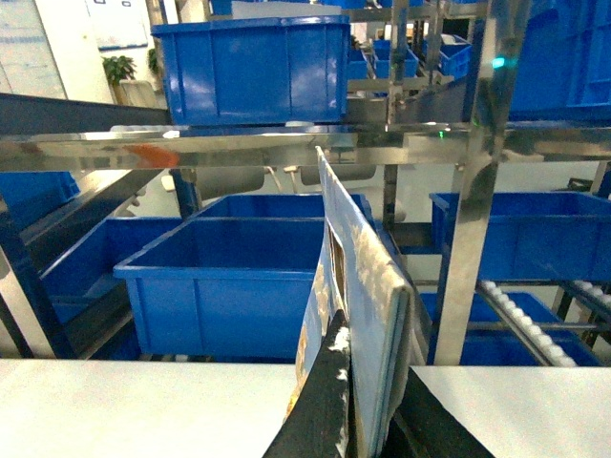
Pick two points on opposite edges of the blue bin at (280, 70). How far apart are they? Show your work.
True size ≈ 32.1 cm
Opposite edges: (166, 75), (346, 68)
Size in the image = √((346 − 166)² + (75 − 68)²) = 180 px
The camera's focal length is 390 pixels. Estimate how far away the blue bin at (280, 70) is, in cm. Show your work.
Distance = focal length × true size / size in the image = 390 × 32.1 / 180 = 69.5 cm
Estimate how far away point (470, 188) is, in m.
0.435
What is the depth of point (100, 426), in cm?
50.6
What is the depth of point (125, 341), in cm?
83.7
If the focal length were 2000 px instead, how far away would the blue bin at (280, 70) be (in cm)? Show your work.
Distance = focal length × true size / size in the image = 2000 × 32.1 / 180 = 356.7 cm
